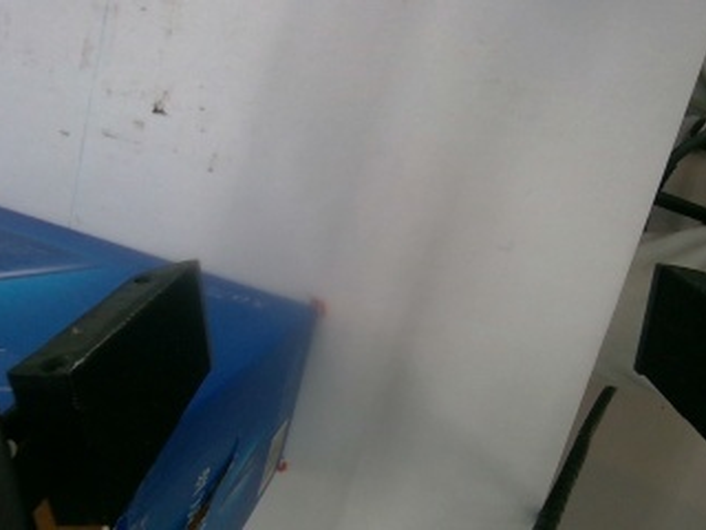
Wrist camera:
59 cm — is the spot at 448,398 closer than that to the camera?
yes
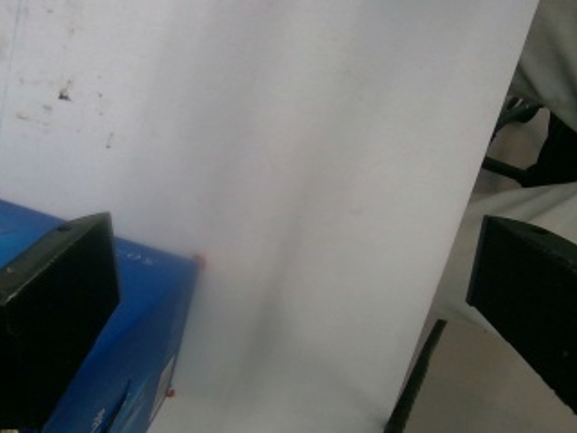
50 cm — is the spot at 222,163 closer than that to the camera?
yes
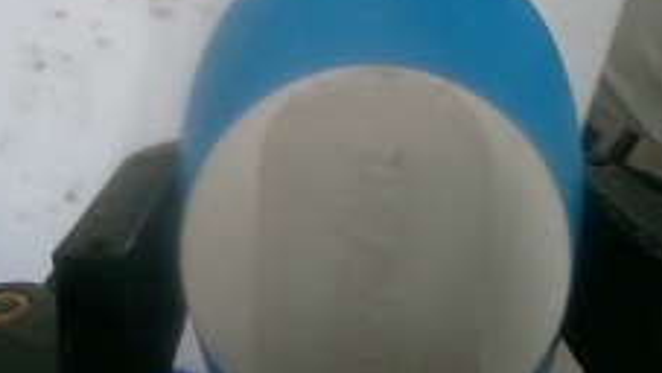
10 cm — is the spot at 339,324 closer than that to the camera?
yes
